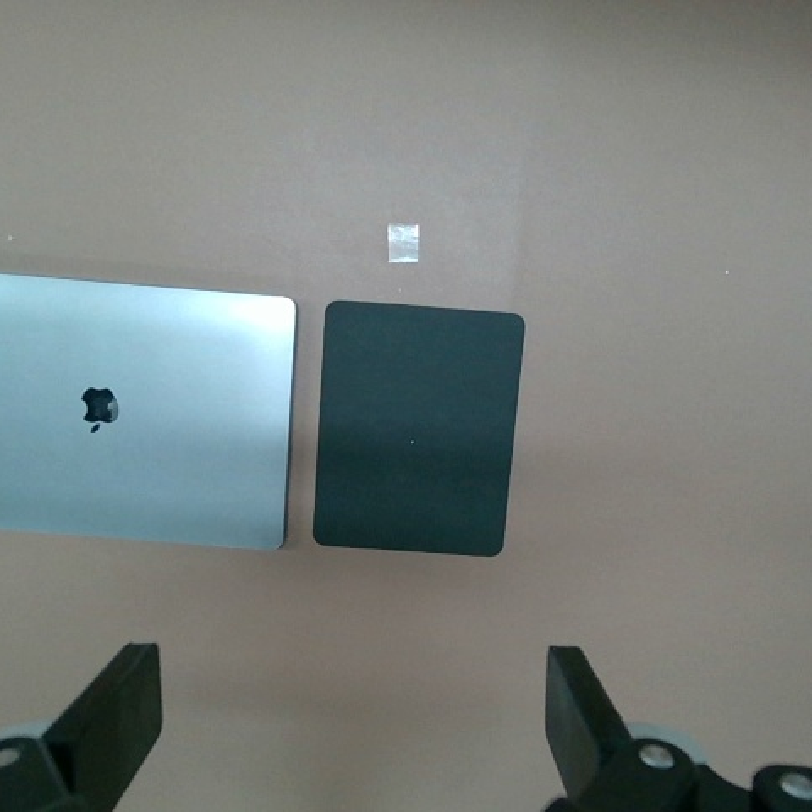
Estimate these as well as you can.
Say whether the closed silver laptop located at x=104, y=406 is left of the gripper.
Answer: Yes
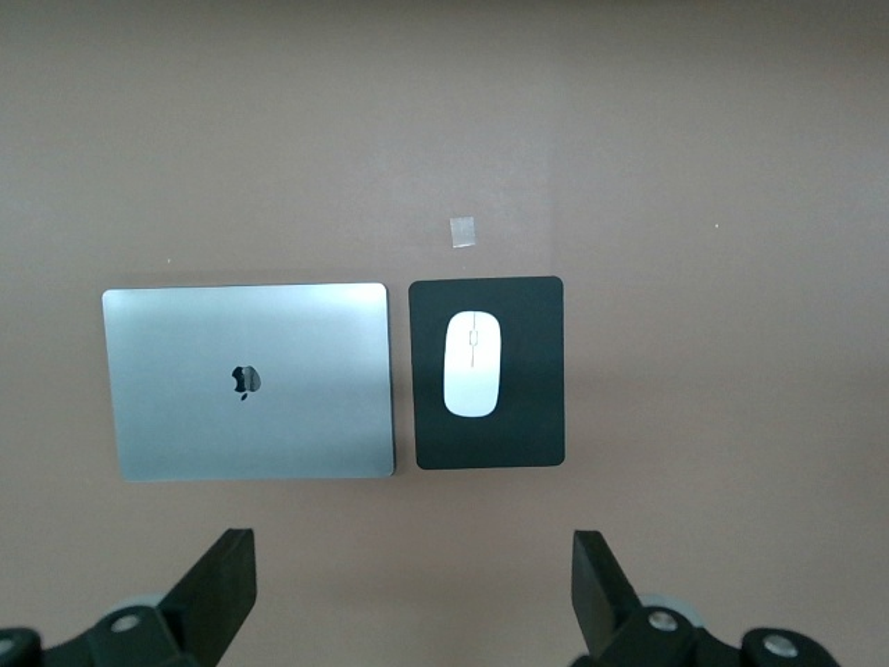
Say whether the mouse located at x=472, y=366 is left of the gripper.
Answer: No
